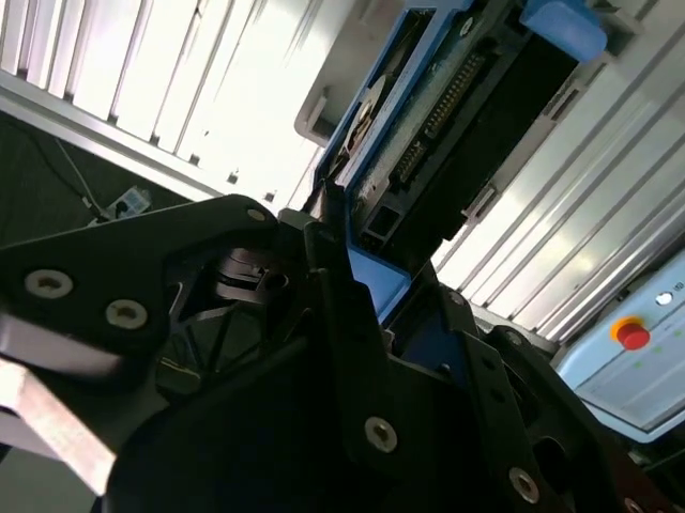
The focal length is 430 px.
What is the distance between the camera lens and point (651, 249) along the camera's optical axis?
1.527 feet

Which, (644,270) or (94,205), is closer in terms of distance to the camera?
(644,270)

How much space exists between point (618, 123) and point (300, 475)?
1.499ft

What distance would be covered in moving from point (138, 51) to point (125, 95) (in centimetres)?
4.1

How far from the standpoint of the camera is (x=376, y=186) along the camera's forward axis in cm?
13.1

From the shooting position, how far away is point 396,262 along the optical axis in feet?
0.42

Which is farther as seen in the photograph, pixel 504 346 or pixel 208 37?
pixel 208 37

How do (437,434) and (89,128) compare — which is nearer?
(437,434)

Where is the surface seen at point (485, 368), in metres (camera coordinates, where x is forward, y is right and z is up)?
(0.093, 0.032, -0.025)

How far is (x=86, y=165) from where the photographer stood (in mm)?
1261

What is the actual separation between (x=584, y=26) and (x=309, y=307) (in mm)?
87

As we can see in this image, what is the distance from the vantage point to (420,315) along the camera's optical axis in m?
0.13

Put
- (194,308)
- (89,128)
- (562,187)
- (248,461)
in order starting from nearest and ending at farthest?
(248,461) → (194,308) → (89,128) → (562,187)

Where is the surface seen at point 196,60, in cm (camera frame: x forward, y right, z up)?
(36.7, -12.5, 17.0)

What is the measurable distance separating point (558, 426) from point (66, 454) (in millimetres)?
98

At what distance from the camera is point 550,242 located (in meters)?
0.46

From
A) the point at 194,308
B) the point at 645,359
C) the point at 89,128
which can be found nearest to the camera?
the point at 194,308

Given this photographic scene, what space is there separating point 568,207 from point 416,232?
38.4cm

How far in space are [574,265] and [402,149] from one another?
0.43 metres

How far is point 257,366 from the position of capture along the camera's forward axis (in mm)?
75

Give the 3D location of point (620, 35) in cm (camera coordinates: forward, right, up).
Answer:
(32.6, 21.8, 17.0)

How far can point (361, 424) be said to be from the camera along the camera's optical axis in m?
0.06

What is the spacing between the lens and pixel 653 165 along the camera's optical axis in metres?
0.42
